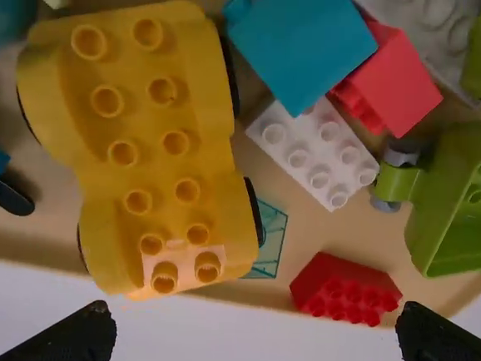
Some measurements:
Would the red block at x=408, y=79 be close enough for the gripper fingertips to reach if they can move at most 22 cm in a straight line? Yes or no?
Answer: yes
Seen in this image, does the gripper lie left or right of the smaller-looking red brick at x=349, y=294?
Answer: left
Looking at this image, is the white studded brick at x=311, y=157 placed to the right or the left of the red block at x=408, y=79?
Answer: left
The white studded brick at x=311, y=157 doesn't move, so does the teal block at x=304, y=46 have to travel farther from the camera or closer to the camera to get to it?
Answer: farther
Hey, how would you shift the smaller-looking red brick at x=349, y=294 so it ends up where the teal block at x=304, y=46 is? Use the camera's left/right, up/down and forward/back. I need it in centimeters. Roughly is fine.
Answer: 4 cm left / 10 cm up / 9 cm back
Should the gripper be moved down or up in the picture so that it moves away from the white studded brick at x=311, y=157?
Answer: down
